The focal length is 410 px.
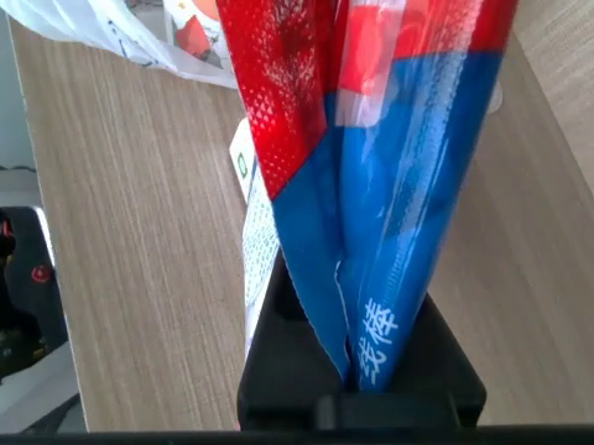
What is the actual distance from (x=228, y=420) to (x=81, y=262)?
15.0cm

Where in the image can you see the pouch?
(381,186)

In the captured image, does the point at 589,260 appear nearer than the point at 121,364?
No

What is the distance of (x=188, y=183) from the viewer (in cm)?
31.2

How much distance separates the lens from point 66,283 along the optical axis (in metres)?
0.277

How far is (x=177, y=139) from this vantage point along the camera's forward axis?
319 millimetres

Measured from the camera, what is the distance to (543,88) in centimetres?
42.1

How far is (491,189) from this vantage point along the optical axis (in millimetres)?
377

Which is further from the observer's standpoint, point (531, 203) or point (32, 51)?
point (531, 203)

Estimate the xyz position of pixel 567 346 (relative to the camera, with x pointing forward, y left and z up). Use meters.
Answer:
(0.354, -0.237, -0.109)

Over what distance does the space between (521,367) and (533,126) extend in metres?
0.235

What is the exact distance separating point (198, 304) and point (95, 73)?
7.88 inches

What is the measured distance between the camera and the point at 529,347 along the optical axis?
1.131 feet

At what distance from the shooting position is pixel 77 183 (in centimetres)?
29.4

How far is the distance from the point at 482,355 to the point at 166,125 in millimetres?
316

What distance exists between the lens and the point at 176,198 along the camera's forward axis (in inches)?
12.08

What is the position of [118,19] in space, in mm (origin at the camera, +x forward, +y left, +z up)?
(271, 120, 138)
